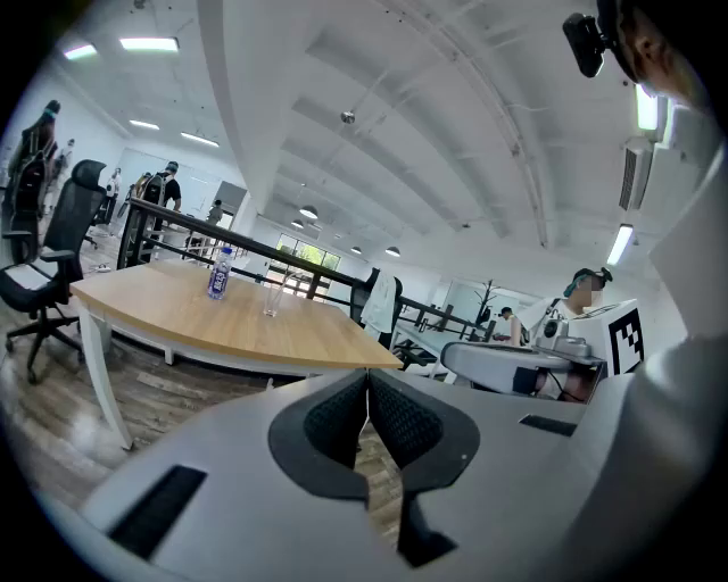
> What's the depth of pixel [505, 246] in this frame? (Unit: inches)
162.3 inches
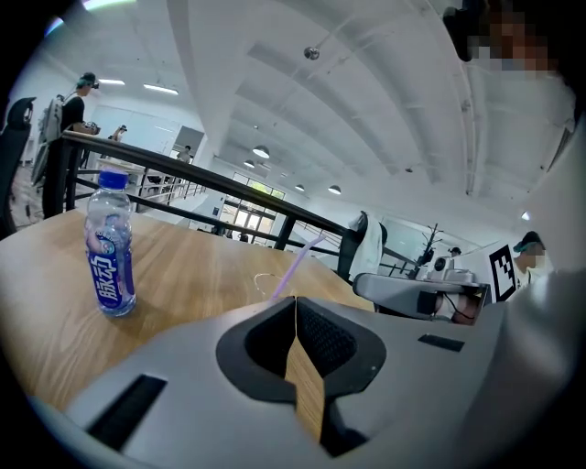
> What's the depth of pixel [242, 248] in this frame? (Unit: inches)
23.0 inches
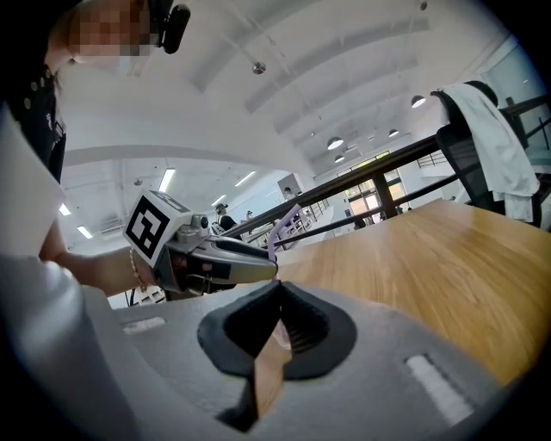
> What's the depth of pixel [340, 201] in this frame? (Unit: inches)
253.9 inches
